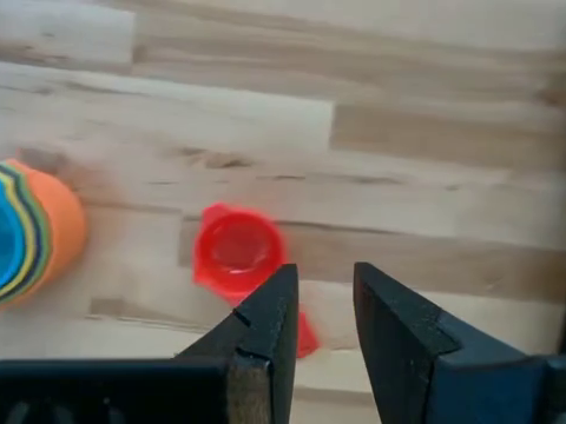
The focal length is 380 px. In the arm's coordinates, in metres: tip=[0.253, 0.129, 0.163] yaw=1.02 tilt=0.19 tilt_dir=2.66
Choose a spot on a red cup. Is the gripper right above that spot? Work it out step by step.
Red cup: pixel (241, 253)
Where the gripper would land: (311, 197)
Offset right in the image ≈ -0.051 m
Offset up in the image ≈ -0.041 m
Image right, in the arm's axes = (cos(yaw), sin(yaw)) = (cos(1.02), sin(1.02)) = (0.523, 0.852)
Image up, in the arm's axes = (-sin(yaw), cos(yaw)) = (-0.852, 0.523)
Move = offset right · image right + offset up · image up = -0.051 · (0.523, 0.852) + (-0.041) · (-0.852, 0.523) = (0.008, -0.065) m
New position = tip + move = (0.253, 0.129) + (0.008, -0.065) = (0.261, 0.064) m
Distance to move = √(0.008² + (-0.065)²) = 0.065 m
Lined up (within 0.02 m)? 0.065 ≥ 0.02, so no
